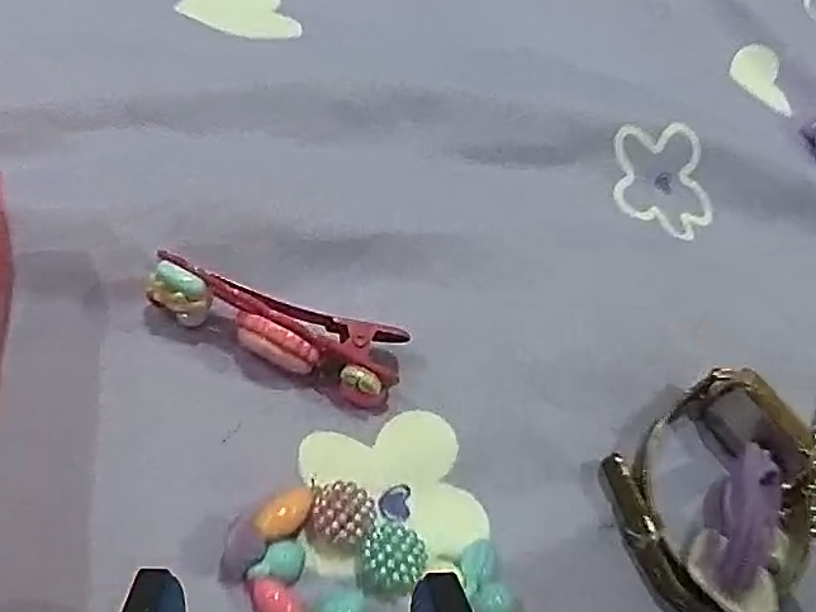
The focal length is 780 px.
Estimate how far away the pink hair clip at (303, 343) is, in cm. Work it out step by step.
Real size ≈ 5.8 cm
Endpoints: (146, 290), (398, 375)
Apparent size = √((398 − 146)² + (375 − 290)²) = 266 px
Depth = focal length × real size / apparent size = 780 × 5.8 / 266 = 17.0 cm
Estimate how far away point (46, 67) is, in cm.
19.1
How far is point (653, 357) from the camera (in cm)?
19.5
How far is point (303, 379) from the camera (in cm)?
17.4
